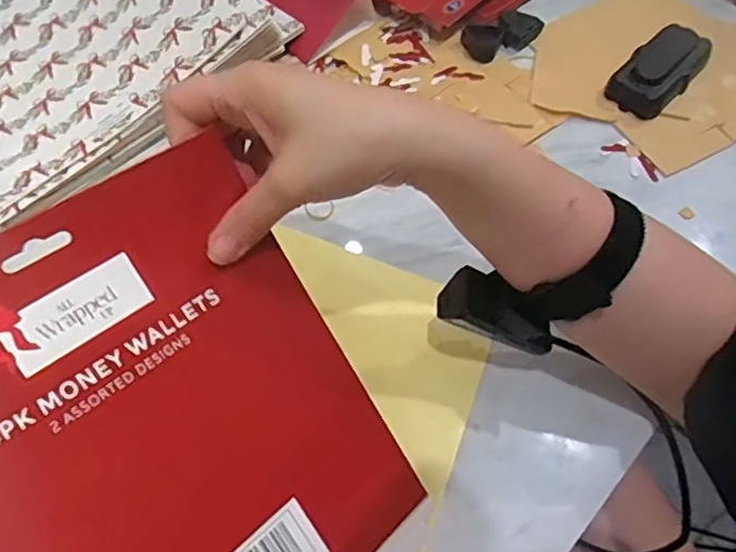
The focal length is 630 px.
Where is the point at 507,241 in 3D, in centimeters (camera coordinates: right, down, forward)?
(7.0, -1.8, 31.8)

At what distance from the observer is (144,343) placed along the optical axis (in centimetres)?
30.1

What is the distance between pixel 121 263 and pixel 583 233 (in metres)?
0.221

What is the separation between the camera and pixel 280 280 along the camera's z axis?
333 millimetres

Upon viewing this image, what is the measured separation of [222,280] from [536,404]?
21.5 cm

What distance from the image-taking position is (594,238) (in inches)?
12.03

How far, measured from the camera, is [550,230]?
30.4 cm

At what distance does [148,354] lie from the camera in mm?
301

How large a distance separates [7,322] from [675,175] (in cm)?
47.3

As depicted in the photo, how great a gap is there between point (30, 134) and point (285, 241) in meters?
0.209

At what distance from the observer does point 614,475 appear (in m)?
0.397

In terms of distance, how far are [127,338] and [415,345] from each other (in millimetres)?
193

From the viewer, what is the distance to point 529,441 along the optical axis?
39.9 centimetres

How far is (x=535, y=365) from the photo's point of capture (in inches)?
16.41

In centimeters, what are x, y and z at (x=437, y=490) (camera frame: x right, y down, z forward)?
(4.1, 12.5, 38.1)

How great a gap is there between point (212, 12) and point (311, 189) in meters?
0.272

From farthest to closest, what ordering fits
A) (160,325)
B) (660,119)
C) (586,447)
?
(660,119)
(586,447)
(160,325)

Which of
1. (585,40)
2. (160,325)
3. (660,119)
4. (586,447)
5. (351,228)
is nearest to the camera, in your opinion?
(160,325)

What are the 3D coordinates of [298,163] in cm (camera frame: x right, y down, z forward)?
(-3.1, -5.0, 27.8)

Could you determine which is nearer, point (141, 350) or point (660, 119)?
point (141, 350)

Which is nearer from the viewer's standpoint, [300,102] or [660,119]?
[300,102]

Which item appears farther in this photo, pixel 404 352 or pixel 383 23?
pixel 383 23

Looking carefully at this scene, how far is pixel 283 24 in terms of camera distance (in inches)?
21.56
